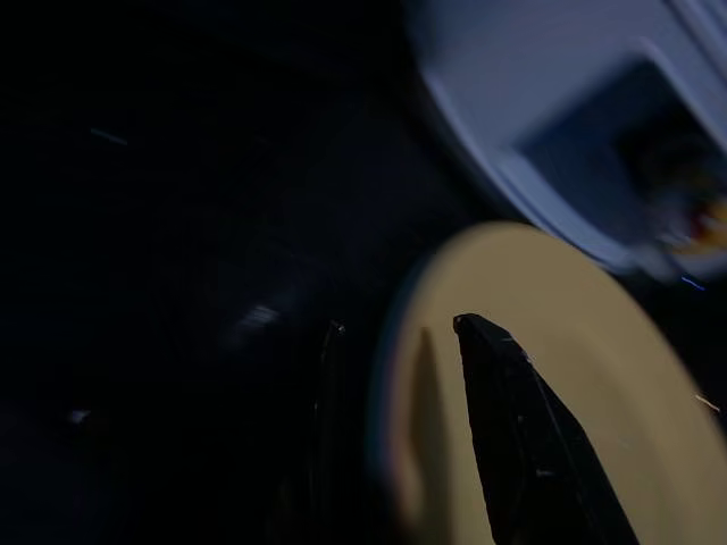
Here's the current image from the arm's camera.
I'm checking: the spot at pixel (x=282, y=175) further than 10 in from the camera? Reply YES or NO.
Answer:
NO.
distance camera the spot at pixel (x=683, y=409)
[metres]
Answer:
It's about 0.217 m away.
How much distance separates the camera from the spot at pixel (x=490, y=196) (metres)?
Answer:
The depth is 0.251 m.
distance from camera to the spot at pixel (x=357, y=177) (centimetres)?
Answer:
Roughly 20.3 cm from the viewpoint.
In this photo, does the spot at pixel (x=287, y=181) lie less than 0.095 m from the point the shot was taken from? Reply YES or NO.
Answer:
NO.
